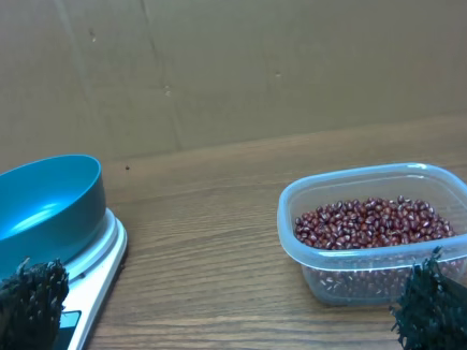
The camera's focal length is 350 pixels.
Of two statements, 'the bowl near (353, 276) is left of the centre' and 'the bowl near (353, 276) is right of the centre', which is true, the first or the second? the second
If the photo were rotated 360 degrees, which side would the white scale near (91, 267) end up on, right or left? left
